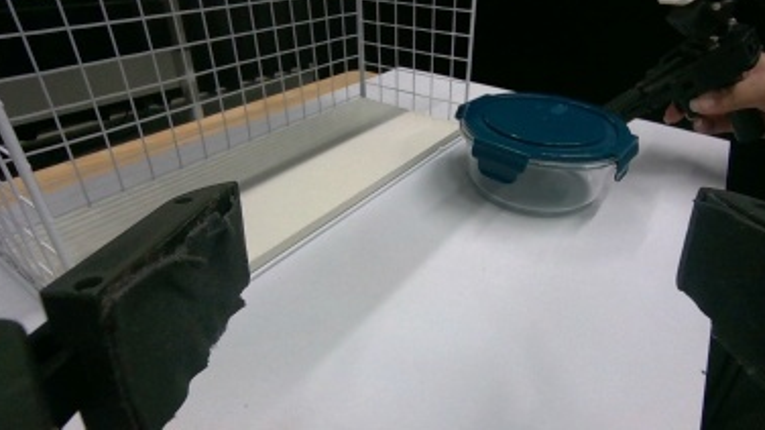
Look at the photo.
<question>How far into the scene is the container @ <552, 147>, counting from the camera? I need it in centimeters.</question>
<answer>35.7 cm</answer>
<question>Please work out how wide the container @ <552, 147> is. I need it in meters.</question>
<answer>0.141 m</answer>
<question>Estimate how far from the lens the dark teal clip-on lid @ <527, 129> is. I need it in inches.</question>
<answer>15.0 in</answer>
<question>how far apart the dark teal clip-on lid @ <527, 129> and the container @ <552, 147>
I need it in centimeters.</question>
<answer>3.3 cm</answer>
